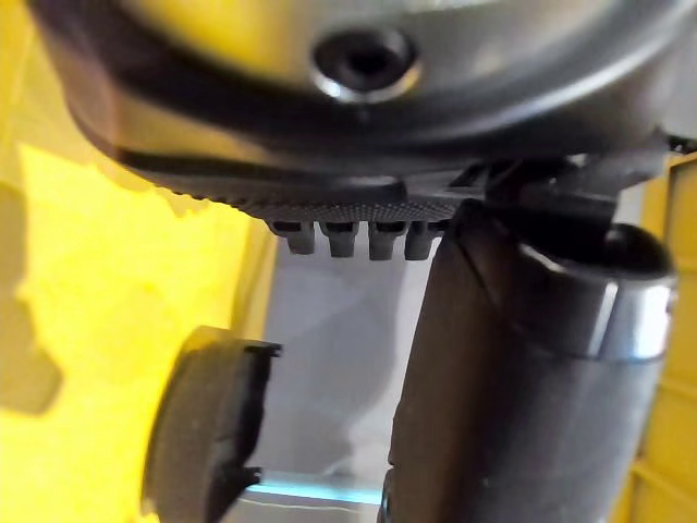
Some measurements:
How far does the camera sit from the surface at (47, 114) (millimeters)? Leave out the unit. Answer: 113
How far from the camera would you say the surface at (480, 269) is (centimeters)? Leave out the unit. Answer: 5.6
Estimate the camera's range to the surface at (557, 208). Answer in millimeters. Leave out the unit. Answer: 54
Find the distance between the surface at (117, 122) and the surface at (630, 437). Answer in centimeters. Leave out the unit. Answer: 9.6
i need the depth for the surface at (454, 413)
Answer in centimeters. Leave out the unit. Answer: 6.0
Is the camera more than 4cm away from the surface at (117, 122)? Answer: yes
